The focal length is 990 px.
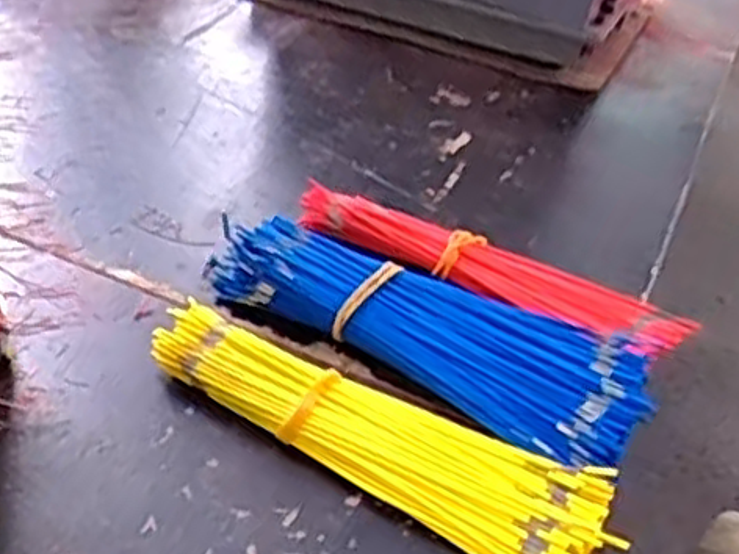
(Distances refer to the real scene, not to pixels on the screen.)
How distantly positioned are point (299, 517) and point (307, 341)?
0.121 m

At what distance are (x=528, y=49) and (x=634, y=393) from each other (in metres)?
0.445

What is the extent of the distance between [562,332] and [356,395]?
0.123 m

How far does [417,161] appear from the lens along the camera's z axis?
0.743 meters

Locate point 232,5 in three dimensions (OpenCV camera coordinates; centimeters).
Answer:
(-13.1, -25.6, 94.8)

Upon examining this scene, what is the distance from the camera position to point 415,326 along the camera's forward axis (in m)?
0.535

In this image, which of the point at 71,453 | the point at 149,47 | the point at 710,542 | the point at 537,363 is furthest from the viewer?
the point at 149,47

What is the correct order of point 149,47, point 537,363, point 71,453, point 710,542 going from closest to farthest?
point 71,453 → point 537,363 → point 710,542 → point 149,47

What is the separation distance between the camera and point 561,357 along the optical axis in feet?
1.730

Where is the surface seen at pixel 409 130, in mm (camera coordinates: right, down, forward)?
(29, -112, 777)

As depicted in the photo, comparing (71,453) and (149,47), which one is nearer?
(71,453)

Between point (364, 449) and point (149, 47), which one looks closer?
point (364, 449)

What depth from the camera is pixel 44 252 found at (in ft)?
1.894

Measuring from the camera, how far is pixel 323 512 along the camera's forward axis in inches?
17.96

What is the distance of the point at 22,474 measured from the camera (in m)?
0.450

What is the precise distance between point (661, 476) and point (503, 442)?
2.984 feet

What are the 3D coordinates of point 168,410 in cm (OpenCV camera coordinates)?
(-10.4, 6.9, 49.7)

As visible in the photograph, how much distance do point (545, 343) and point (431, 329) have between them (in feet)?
0.198

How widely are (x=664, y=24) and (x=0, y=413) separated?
2.559ft

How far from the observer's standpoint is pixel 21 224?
60.0 centimetres

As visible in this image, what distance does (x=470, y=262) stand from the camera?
61.2 centimetres

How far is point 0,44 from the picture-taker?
0.802m
